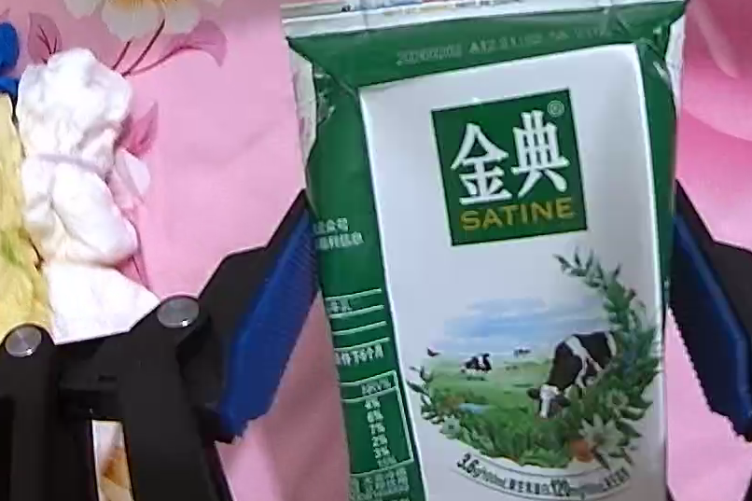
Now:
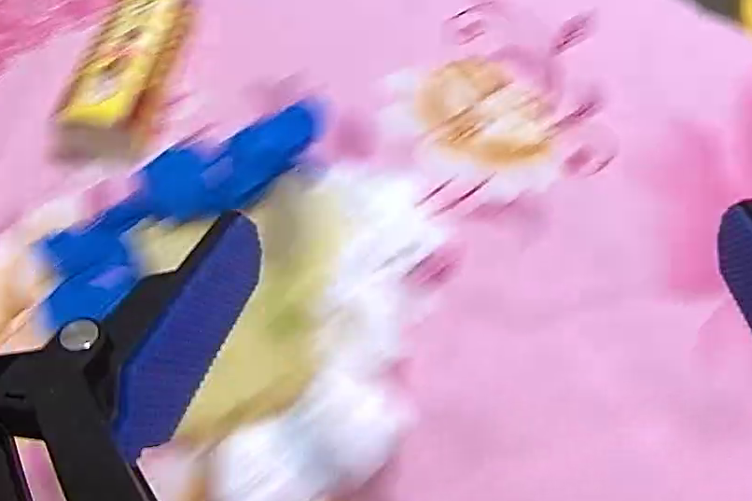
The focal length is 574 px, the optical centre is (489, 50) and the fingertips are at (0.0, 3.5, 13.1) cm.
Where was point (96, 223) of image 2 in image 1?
out of view
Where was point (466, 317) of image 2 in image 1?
[178, 172]
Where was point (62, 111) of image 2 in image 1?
out of view
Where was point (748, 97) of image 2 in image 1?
out of view
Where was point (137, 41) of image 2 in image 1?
out of view
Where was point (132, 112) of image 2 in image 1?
out of view
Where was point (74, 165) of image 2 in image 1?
out of view
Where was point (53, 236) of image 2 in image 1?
out of view
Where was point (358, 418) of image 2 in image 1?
[105, 324]
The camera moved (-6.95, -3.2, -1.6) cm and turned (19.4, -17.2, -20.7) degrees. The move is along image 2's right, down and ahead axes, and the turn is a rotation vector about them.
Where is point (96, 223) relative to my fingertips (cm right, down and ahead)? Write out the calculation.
Same point in image 1: out of view, so can't triangulate
Estimated depth: about 21.9 cm
Right of the camera: about -18.9 cm
Down from the camera: about 8.3 cm
From the fingertips = (right, down, depth) - fingertips = (-18.9, 8.3, 21.9) - (0.0, 3.5, 13.1) = (-18.9, 4.8, 8.8) cm
If I closed now, would that point be between the fingertips? no
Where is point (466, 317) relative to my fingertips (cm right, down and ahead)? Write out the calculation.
Same point in image 1: (178, 172)
Lens distortion: too large to triangulate
Estimated depth: about 21.3 cm
Right of the camera: about -0.9 cm
Down from the camera: about 10.8 cm
From the fingertips = (right, down, depth) - fingertips = (-0.9, 10.8, 21.3) - (0.0, 3.5, 13.1) = (-0.9, 7.3, 8.2) cm
If I closed now, would that point be between the fingertips? no
